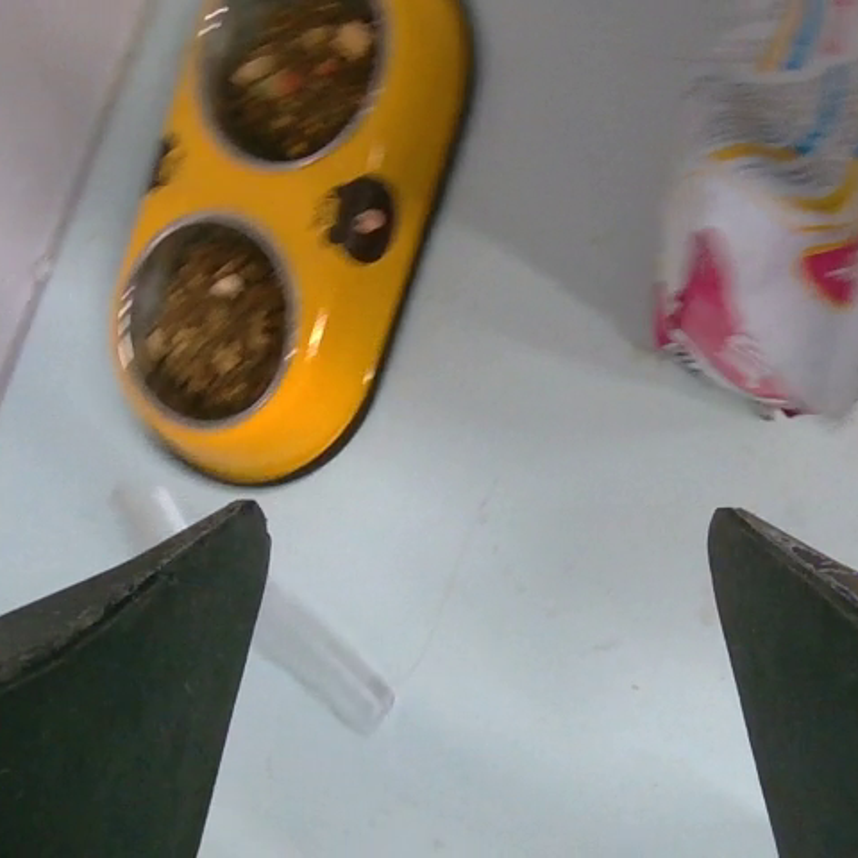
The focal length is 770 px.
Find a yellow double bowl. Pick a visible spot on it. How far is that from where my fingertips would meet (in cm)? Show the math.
Where the fingertips would meet: at (480, 522), depth: about 14.9 cm
Yellow double bowl: at (379, 168), depth: about 45.8 cm
Ahead = object depth - fingertip depth = 45.8 - 14.9 = 30.9 cm
Right of the fingertips: about -6.5 cm
Down from the fingertips: about -17.4 cm
Distance = sqrt(ahead^2 + right^2 + down^2) = sqrt(30.9^2 + (-6.5)^2 + (-17.4)^2) = 36.1 cm
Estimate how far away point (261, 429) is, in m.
0.482
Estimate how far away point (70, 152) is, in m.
0.581
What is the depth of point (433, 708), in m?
0.480
